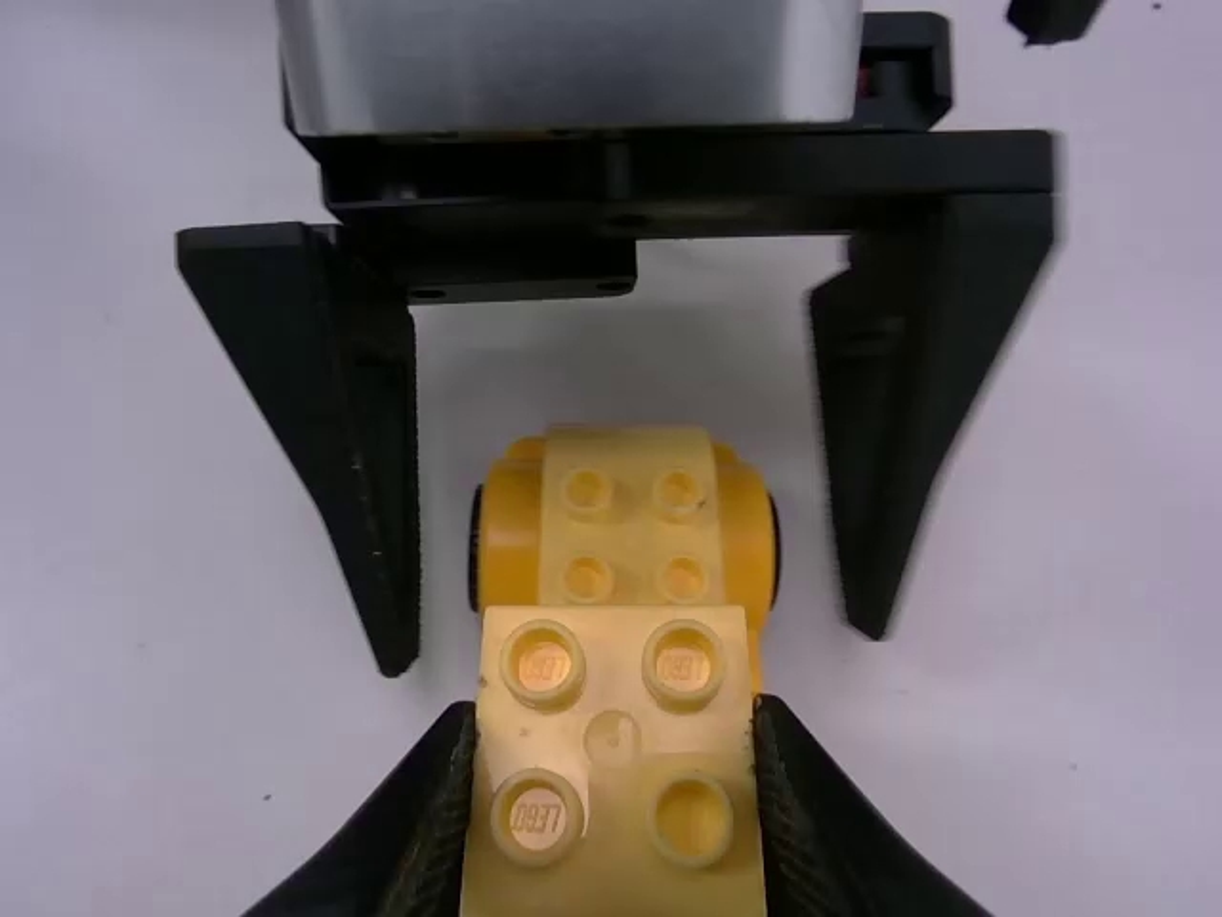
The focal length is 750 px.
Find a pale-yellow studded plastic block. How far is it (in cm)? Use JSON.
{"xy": [613, 801], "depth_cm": 8.1}
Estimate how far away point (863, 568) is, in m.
0.14
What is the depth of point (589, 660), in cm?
8.9
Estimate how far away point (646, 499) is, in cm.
13.4
